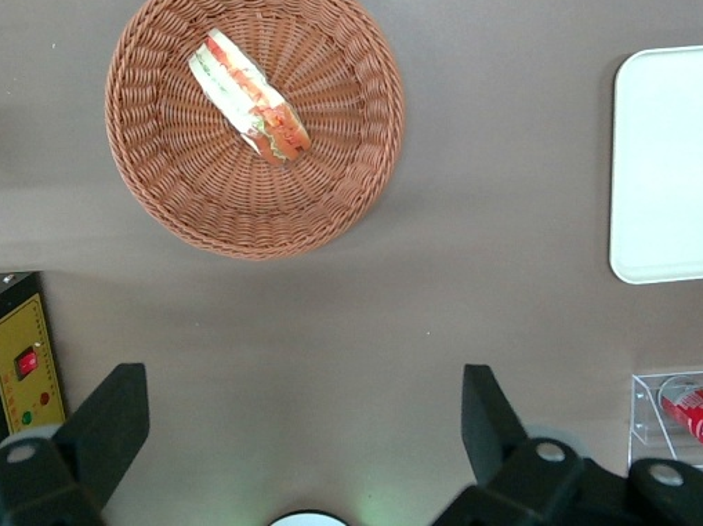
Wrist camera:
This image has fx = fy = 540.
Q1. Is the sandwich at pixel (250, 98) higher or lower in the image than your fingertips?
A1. higher

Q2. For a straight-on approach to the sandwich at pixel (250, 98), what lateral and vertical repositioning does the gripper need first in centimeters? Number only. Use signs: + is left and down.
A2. [+7.2, -9.0]

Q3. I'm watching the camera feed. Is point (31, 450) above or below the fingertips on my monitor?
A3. below

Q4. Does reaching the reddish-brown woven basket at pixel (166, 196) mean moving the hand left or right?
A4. left

